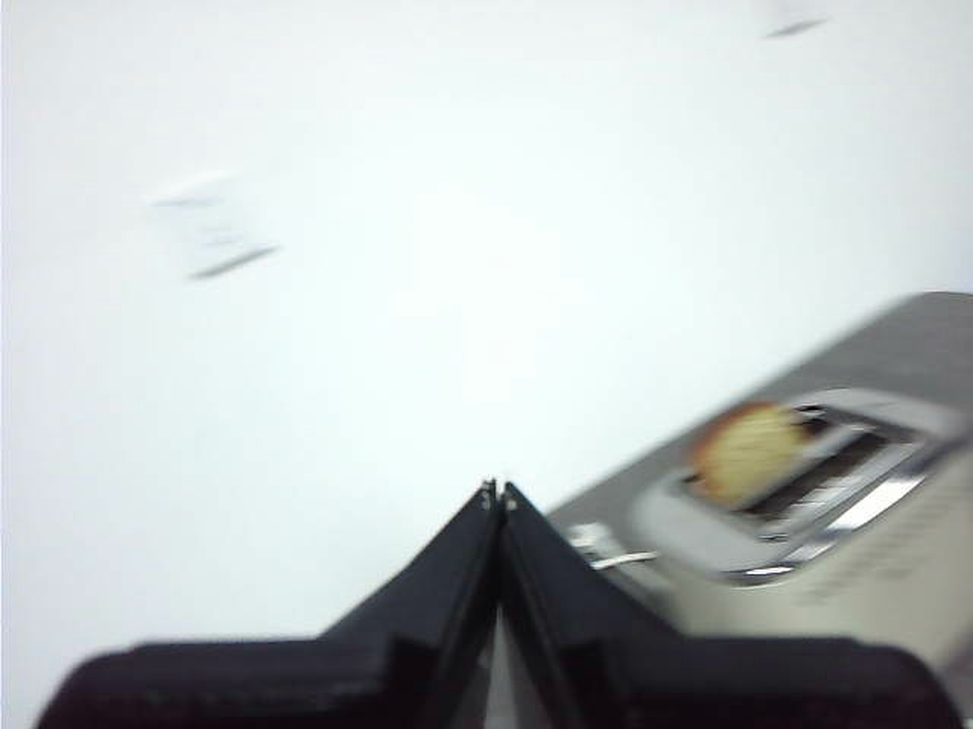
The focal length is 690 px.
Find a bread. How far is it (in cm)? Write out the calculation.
Location: (748, 448)
Opposite edges: (693, 486), (794, 416)
Apparent span = √((794 - 693)² + (486 - 416)²) = 123 px
Physical span ≈ 10.5 cm
Depth = focal length × physical span / apparent span = 690 × 10.5 / 123 = 58.9 cm
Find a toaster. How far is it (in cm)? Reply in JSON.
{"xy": [853, 545], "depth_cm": 47.1}
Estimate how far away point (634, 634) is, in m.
0.079
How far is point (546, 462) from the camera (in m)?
0.961
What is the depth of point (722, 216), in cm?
100.6
